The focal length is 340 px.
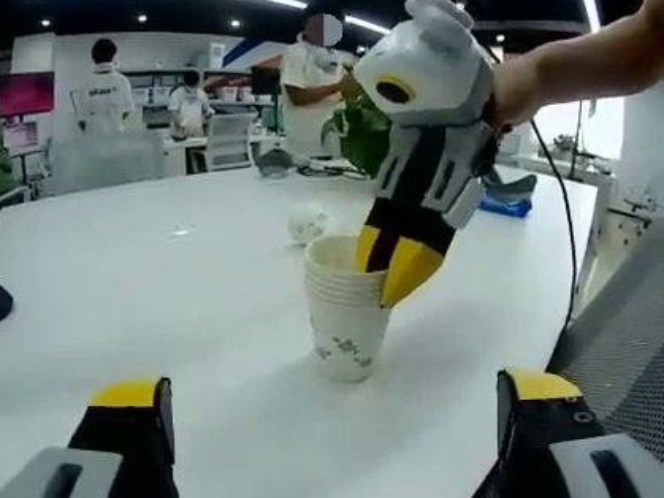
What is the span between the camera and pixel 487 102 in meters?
0.193

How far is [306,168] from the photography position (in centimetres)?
124.1

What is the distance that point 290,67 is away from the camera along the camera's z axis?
5.181 feet

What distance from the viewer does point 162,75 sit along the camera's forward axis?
415.6 centimetres

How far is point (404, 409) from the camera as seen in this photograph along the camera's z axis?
240 millimetres

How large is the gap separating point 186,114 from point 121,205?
3418mm

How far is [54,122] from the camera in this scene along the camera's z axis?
3028mm

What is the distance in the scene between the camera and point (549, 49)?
19.1 cm

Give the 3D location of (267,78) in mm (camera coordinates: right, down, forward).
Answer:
(-828, -2136, 3797)

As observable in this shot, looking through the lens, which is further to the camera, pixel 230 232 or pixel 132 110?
pixel 132 110

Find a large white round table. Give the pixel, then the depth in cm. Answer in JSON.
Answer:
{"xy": [137, 303], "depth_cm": 35.4}

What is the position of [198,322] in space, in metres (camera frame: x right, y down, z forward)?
(-0.143, 0.081, 0.337)

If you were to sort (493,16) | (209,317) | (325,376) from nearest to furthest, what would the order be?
(325,376) < (209,317) < (493,16)

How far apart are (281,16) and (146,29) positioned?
224.9 cm

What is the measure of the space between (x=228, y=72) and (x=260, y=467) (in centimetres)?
570.8

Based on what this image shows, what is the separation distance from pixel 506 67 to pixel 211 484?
0.354 m

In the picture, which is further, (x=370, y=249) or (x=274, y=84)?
(x=274, y=84)

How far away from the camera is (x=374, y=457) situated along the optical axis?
0.650ft
